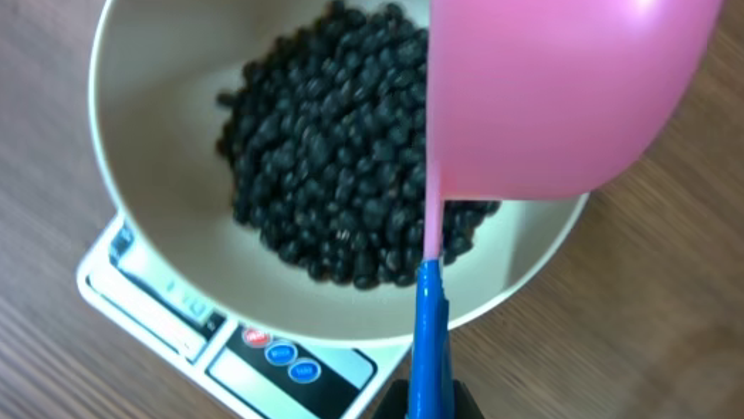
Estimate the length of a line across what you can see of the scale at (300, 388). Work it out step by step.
Real size: about 15.4 cm
Edge pixels: (76, 278), (366, 406)
Apparent size = sqrt((366 - 76)^2 + (406 - 278)^2) = 317 px
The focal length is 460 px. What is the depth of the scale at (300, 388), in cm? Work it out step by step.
Distance from the camera = focal length * real size / apparent size = 460 * 15.4 / 317 = 22.3 cm
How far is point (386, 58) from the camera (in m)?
0.204
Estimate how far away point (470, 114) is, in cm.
8.5
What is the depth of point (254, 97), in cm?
20.2
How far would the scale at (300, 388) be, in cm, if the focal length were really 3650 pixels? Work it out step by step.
Distance from the camera = focal length * real size / apparent size = 3650 * 15.4 / 317 = 177.3 cm
